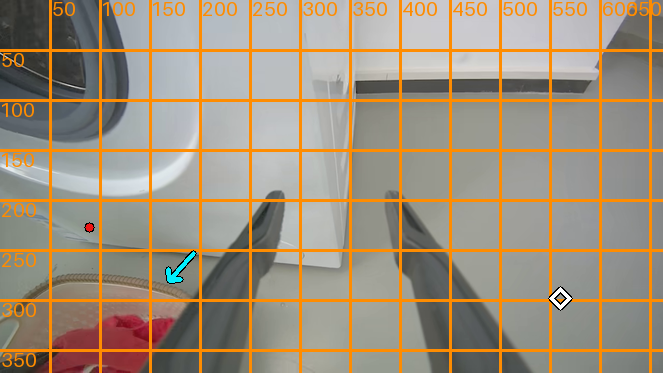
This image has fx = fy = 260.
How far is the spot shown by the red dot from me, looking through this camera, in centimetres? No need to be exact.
45
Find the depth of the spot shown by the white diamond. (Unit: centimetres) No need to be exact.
40
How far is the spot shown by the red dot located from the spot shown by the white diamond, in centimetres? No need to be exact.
83
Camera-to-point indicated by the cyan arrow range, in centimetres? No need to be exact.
49
